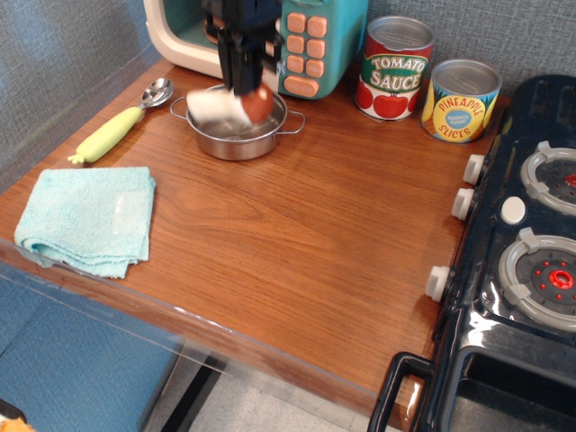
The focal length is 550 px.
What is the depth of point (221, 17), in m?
0.47
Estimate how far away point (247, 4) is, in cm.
44.4
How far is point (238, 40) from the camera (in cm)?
48.0
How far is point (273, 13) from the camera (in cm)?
46.9
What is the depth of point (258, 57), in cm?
46.5
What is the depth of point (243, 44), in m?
0.47
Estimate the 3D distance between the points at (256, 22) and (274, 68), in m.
0.04
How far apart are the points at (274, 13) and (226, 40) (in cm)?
4.8
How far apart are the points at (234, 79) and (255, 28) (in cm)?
6.3
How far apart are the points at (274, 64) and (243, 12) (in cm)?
4.8
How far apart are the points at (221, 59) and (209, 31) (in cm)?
3.4
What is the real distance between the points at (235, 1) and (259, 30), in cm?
3.0
